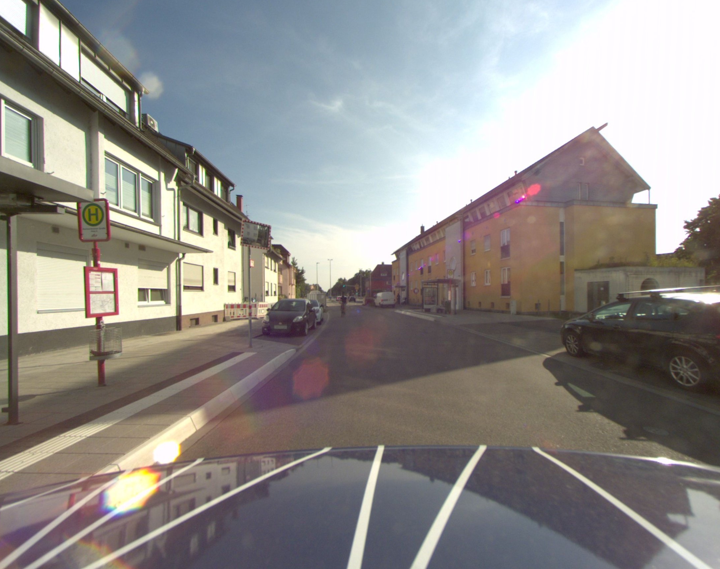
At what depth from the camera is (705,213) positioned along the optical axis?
23576 mm

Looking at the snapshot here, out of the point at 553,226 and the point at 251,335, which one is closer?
the point at 251,335

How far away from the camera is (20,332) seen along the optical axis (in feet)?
23.3

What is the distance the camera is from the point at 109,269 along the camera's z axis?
9550 millimetres

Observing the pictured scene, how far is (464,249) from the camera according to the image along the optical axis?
27825 millimetres

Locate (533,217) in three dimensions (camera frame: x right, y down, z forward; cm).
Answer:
(1186, -446, 1964)

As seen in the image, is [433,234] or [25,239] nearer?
[25,239]

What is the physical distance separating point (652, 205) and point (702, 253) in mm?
6772

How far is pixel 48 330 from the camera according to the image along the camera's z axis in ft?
25.4

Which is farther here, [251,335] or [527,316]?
[527,316]

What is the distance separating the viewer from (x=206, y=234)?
657 inches

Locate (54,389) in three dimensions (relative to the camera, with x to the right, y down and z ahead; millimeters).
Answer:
(-4925, 1711, 5236)

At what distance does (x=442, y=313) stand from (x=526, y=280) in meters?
6.66

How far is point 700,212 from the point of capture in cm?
2388

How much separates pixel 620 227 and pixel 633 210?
5.26 ft

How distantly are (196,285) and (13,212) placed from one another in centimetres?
1295

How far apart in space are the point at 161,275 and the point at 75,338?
4.12 m

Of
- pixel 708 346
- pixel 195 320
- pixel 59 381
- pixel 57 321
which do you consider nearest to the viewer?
pixel 708 346

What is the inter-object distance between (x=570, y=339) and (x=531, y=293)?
1440 cm

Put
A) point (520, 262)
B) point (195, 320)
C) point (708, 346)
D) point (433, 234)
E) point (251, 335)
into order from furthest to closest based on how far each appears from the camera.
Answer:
point (433, 234) > point (520, 262) > point (195, 320) > point (251, 335) > point (708, 346)

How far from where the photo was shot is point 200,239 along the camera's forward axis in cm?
1586

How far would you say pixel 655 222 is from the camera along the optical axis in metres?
20.0

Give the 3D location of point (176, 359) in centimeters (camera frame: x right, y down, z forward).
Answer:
(-432, 181, 751)
